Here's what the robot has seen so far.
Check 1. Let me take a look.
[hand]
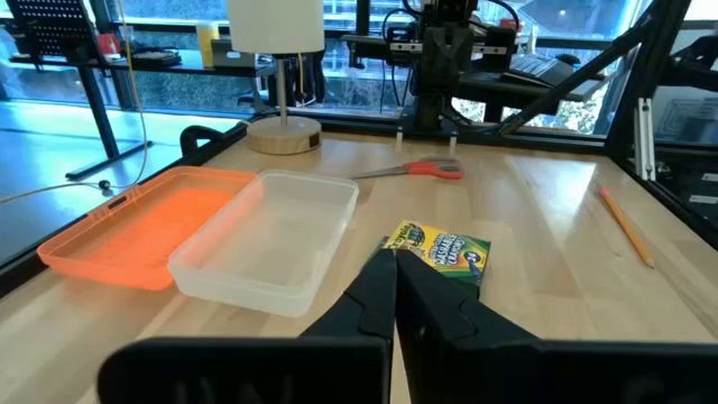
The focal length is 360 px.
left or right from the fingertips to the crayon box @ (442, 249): Right.
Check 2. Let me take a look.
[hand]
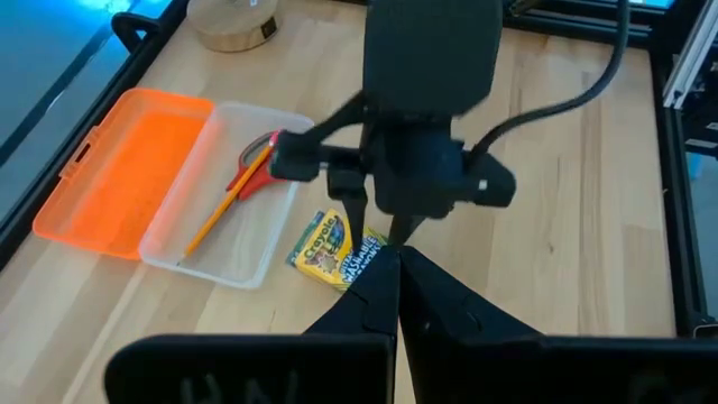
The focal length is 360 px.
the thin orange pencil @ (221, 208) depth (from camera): 16.4 inches.
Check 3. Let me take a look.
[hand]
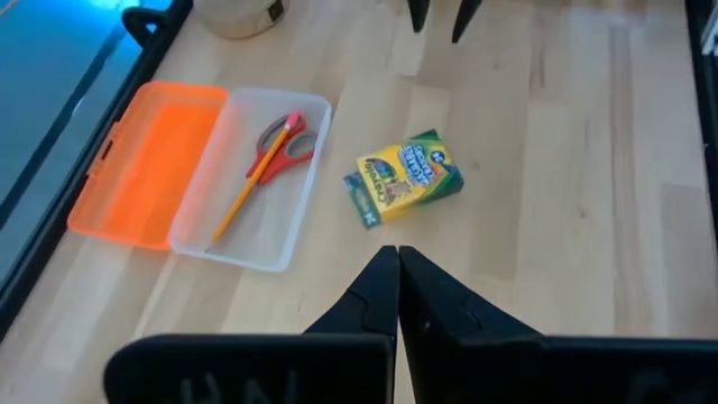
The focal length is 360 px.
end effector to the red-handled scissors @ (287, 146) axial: 13.6 inches.
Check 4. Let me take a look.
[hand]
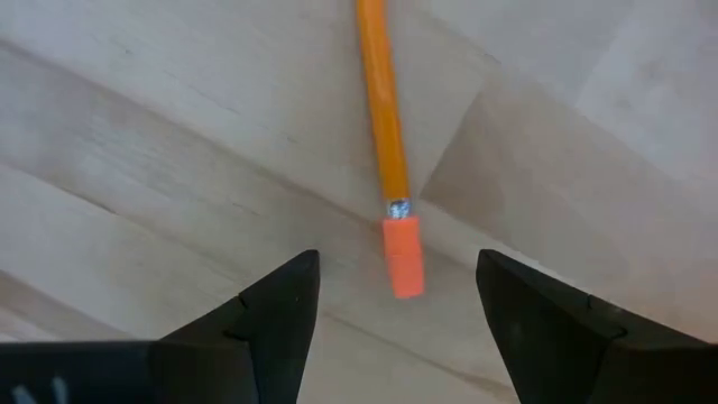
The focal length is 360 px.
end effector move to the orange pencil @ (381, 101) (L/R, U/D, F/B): Left 0.2 inches / up 1.9 inches / forward 0.5 inches.
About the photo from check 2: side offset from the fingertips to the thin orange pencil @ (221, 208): Left 6.8 inches.
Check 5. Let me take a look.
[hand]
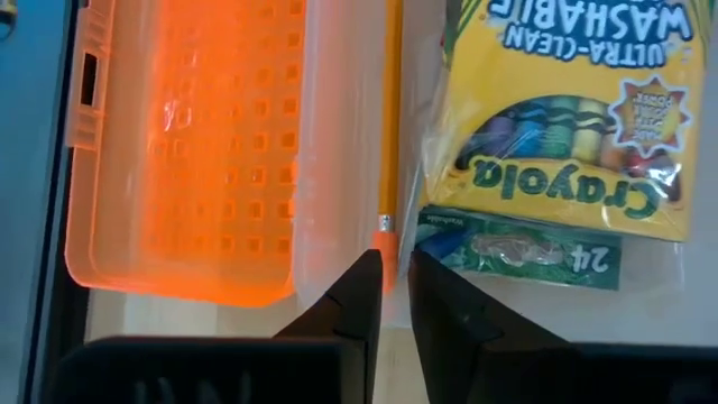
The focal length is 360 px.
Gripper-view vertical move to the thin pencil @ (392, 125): Up.
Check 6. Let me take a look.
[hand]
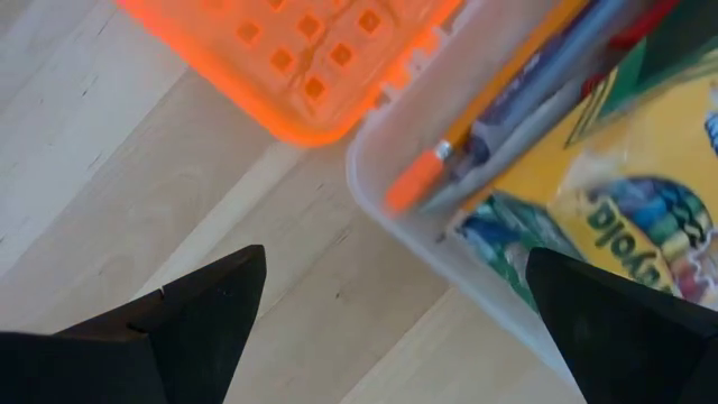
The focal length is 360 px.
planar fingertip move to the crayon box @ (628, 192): Right 2.5 inches / up 1.0 inches.
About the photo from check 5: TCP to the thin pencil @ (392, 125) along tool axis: 2.3 inches.
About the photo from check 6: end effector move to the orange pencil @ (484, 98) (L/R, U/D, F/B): Right 1.4 inches / up 1.8 inches / forward 1.7 inches.
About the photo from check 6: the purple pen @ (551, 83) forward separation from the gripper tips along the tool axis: 1.3 inches.
